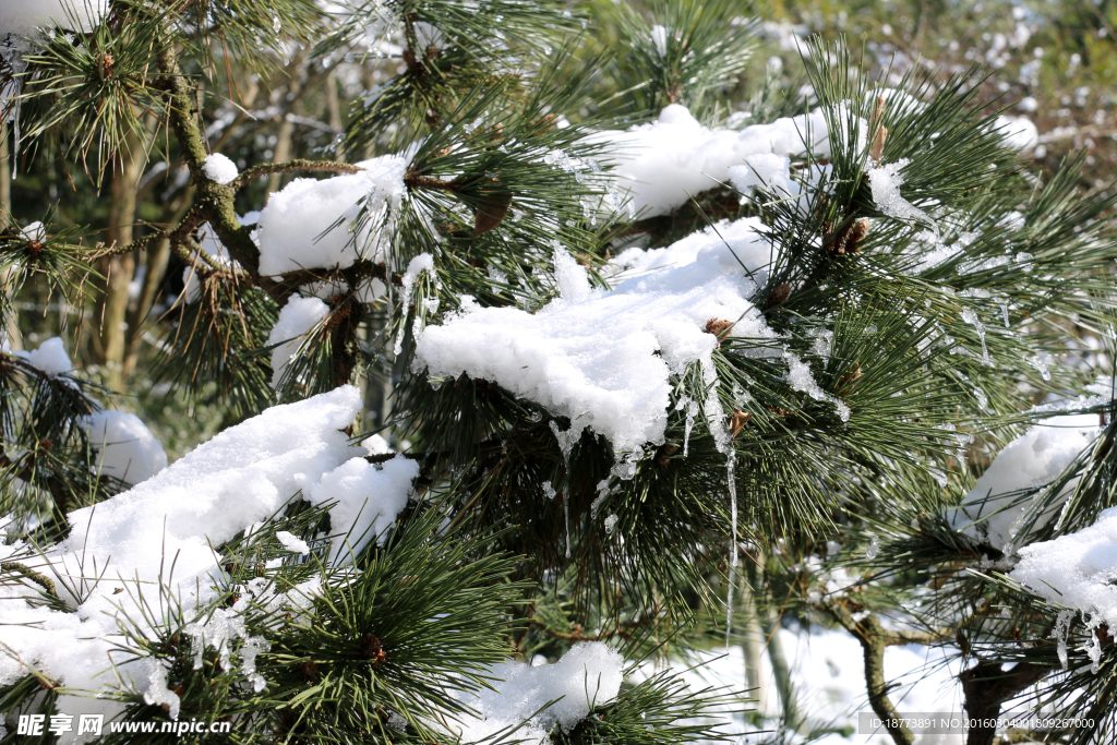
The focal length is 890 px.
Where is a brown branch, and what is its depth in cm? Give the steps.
Pixel: (194, 160)
Endpoints: (160, 51), (250, 275)
Apparent span = √((250 − 160)² + (275 − 51)²) = 241 px
True span ≈ 22.5 cm
Depth = focal length × true span / apparent span = 890 × 22.5 / 241 = 83.1 cm
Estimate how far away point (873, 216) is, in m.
0.65
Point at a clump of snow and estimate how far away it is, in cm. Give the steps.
Pixel: (614, 332)
Endpoints: (417, 369), (765, 278)
Apparent span = √((765 − 417)² + (369 − 278)²) = 360 px
True span ≈ 25.9 cm
Depth = focal length × true span / apparent span = 890 × 25.9 / 360 = 64.0 cm
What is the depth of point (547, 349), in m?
0.62
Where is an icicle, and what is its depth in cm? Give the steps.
Pixel: (732, 542)
Endpoints: (728, 645), (732, 453)
Apparent span = √((732 − 728)² + (645 − 453)²) = 192 px
True span ≈ 12.9 cm
Depth = focal length × true span / apparent span = 890 × 12.9 / 192 = 59.8 cm
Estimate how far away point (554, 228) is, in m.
0.73
